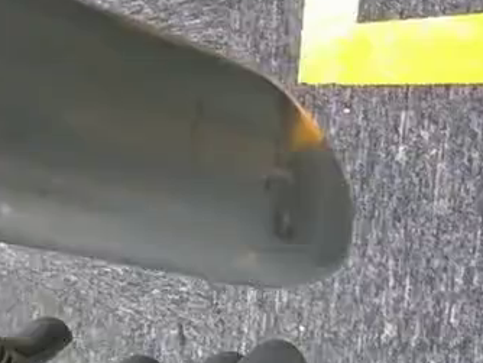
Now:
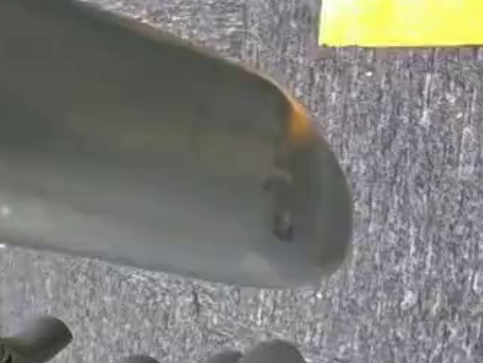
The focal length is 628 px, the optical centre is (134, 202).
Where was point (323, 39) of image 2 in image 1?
[302, 78]
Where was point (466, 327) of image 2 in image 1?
[444, 359]
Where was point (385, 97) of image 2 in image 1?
[362, 133]
